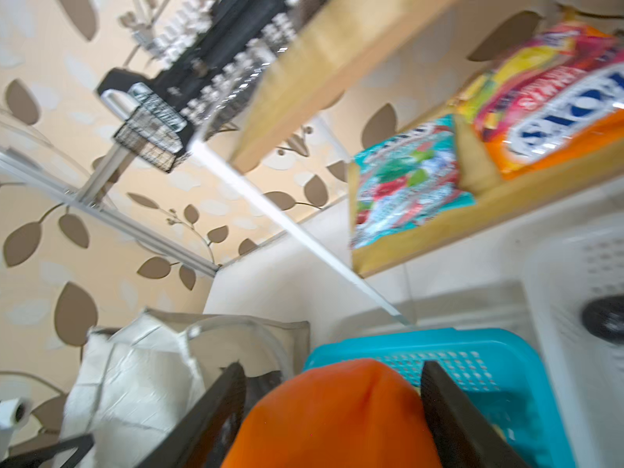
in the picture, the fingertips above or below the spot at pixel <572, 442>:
above
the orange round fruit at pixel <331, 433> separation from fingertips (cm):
3
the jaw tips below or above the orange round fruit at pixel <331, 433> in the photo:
above
